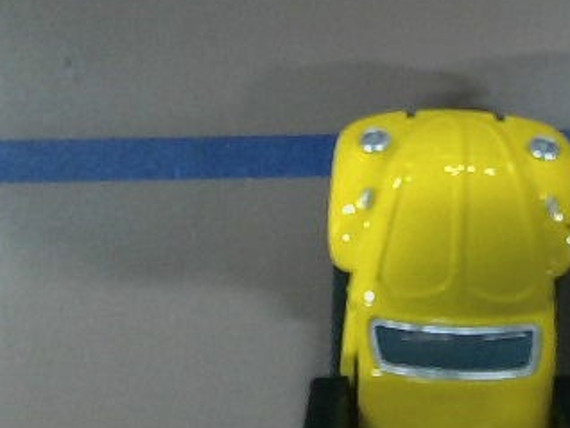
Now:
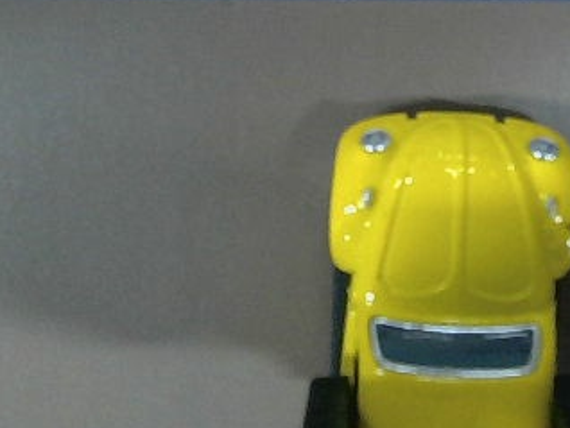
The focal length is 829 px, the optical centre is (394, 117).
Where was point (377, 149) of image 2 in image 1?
moved
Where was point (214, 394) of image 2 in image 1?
out of view
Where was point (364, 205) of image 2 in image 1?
moved
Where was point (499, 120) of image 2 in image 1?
moved
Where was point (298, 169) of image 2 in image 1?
[304, 321]
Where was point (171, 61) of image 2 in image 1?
[192, 233]
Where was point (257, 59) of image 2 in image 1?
[267, 230]
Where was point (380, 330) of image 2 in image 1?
moved
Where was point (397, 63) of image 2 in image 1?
hidden
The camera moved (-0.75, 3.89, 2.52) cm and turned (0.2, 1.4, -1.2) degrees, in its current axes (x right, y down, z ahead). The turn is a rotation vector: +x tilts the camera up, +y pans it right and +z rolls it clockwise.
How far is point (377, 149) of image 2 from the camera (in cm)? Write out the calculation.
Match in image 1: it moved, so can't triangulate
Depth by eye ≈ 15.5 cm
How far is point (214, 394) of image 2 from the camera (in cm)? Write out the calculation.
Match in image 1: out of view, so can't triangulate
Depth by eye ≈ 18.2 cm
